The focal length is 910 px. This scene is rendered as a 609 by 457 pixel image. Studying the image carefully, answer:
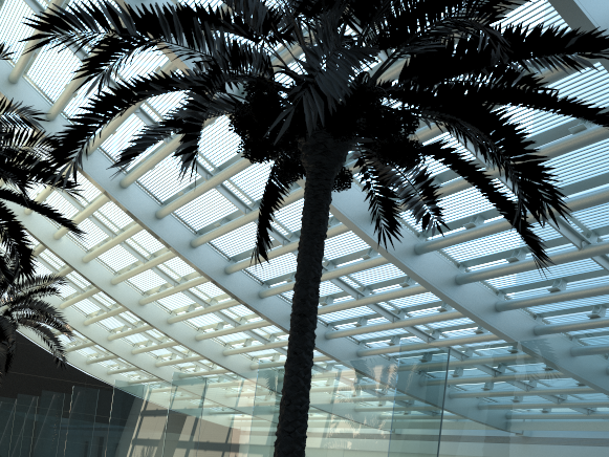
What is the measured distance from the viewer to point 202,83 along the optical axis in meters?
6.76

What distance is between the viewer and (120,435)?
1498 centimetres

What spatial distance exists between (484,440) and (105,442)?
11018 mm

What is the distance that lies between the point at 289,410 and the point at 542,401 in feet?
7.05

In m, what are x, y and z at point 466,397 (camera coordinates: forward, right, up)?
(7.60, 1.37, -1.41)

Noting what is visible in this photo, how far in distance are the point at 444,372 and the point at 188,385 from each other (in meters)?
5.69

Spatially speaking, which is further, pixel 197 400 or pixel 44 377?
pixel 44 377

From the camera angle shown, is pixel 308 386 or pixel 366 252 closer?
pixel 308 386

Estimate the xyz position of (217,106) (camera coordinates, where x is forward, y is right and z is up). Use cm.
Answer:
(917, -83, 113)

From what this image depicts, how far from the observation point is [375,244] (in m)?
15.2

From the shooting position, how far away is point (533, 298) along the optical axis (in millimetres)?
15277

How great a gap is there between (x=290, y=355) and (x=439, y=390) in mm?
1333

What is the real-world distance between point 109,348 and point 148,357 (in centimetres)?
141

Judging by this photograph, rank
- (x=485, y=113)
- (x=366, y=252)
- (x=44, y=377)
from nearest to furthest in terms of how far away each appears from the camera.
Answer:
(x=485, y=113), (x=366, y=252), (x=44, y=377)

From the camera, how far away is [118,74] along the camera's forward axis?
1696cm

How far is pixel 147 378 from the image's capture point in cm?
3525

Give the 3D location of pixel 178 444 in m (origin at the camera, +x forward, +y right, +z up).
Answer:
(12.50, -1.77, -2.99)

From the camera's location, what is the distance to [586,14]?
30.9ft

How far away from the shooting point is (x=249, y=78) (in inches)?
304

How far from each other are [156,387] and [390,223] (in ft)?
19.8

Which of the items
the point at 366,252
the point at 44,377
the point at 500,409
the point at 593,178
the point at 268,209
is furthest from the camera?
the point at 44,377

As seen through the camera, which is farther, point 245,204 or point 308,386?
point 245,204

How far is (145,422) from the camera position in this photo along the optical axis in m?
14.9
